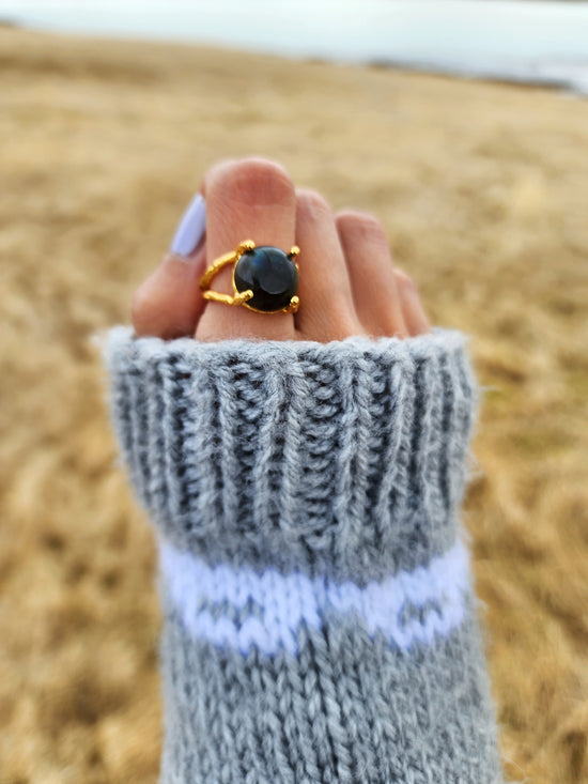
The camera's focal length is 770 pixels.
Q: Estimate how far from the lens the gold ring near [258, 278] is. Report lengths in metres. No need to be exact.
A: 0.19 m
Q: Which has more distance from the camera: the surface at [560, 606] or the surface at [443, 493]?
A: the surface at [560, 606]
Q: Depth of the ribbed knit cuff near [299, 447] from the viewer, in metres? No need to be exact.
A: 0.17 m
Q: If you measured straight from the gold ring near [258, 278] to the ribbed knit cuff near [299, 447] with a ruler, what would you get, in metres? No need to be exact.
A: 0.04 m
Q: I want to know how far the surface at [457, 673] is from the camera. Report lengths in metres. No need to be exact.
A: 0.18 m
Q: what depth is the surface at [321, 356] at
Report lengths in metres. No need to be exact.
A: 0.17 m
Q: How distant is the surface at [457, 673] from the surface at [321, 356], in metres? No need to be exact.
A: 0.08 m
